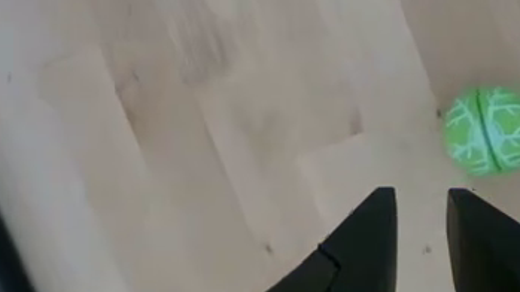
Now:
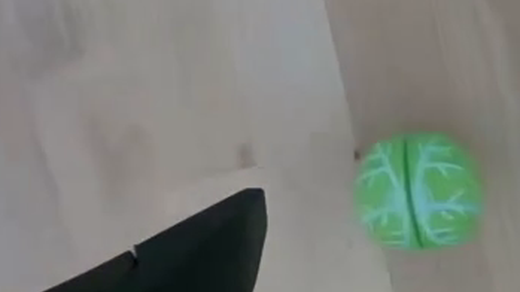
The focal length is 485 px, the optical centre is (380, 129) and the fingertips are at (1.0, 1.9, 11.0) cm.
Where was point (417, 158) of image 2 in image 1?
[487, 104]
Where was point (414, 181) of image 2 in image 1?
[487, 121]
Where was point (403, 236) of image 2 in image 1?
[484, 163]
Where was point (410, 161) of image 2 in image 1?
[482, 107]
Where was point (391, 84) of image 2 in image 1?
[458, 54]
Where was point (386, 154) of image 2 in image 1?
[465, 104]
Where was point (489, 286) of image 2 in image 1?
out of view
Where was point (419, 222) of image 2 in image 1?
[495, 151]
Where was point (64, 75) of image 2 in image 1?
[220, 82]
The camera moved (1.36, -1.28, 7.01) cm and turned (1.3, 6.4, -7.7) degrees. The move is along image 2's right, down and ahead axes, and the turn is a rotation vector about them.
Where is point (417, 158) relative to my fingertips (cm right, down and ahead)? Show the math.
Same point in image 1: (487, 104)
Lens distortion: small
Without the rotation = (487, 104) rotated by (-1.3, -6.4, 7.7) degrees = (433, 126)
Shift in y = 126 − 158 = -32 px
Pixels from centre = 126 − 129 = -3 px
Depth = (focal length × move down − pixels from centre × move ahead) / shift = (485 × (-1.28) − (-3) × 7.01) / (-32) = (-620.8 − (-21.03)) / (-32) = -599.77 / (-32) = 18.7 cm
Right of the camera = (x − centre x) × depth / focal length = (417 − 380) × 18.7 / 485 = 1.4 cm
Down from the camera = (y − centre y) × depth / focal length = (158 − 129) × 18.7 / 485 = 1.1 cm
Offset = (right, down, depth) − fingertips = (1.4, 1.1, 18.7) − (1.0, 1.9, 11.0) = (0.4, -0.8, 7.7) cm
Would the fingertips close on that exact spot? no
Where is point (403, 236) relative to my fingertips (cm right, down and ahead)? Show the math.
Same point in image 1: (484, 163)
Lens distortion: small
Without the rotation = (484, 163) rotated by (-1.3, -6.4, 7.7) degrees = (423, 183)
Shift in y = 183 − 236 = -53 px
Pixels from centre = 183 − 129 = 54 px
Depth = (focal length × move down − pixels from centre × move ahead) / shift = (485 × (-1.28) − 54 × 7.01) / (-53) = (-620.8 − 378.54) / (-53) = -999.34 / (-53) = 18.9 cm
Right of the camera = (x − centre x) × depth / focal length = (403 − 380) × 18.9 / 485 = 0.9 cm
Down from the camera = (y − centre y) × depth / focal length = (236 − 129) × 18.9 / 485 = 4.2 cm
Offset = (right, down, depth) − fingertips = (0.9, 4.2, 18.9) − (1.0, 1.9, 11.0) = (-0.1, 2.3, 7.9) cm
Would the fingertips close on that exact spot? no
